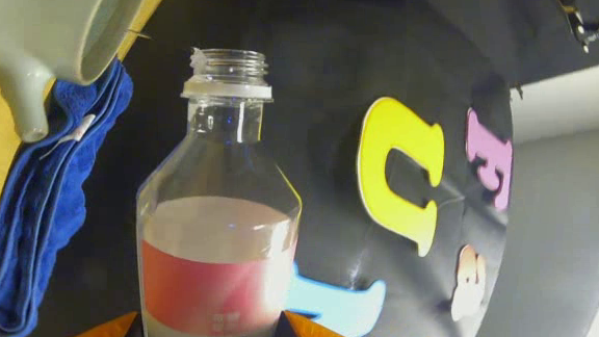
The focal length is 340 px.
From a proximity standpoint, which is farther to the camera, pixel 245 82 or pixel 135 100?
pixel 135 100

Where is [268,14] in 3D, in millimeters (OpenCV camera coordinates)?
(-34, -278, 483)

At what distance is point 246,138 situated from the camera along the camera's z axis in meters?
0.111

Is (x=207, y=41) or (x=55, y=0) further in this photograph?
(x=207, y=41)

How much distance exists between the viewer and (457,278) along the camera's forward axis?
2.948ft

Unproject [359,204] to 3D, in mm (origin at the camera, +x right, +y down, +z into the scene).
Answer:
(120, 78, 652)

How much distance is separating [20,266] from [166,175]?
23.5 centimetres

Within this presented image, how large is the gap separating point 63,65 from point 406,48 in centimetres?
74.3

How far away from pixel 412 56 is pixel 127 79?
0.619 m

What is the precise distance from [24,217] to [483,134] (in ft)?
3.541

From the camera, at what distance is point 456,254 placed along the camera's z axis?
88.2cm

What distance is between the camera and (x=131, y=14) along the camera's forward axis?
4.86 inches

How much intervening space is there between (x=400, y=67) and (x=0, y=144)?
2.331 ft

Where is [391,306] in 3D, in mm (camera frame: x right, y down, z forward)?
(243, 366, 733)

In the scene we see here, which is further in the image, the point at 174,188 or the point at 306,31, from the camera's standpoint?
the point at 306,31

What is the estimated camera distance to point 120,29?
12.3cm

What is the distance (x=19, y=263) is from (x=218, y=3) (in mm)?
474

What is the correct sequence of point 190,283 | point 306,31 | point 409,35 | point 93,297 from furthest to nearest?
point 409,35
point 306,31
point 93,297
point 190,283

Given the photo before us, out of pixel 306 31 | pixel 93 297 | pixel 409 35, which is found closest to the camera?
pixel 93 297

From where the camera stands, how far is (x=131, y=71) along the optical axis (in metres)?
0.437

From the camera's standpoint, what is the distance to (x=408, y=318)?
0.771 meters

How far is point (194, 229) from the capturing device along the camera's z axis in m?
0.095

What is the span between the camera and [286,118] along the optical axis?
544 millimetres
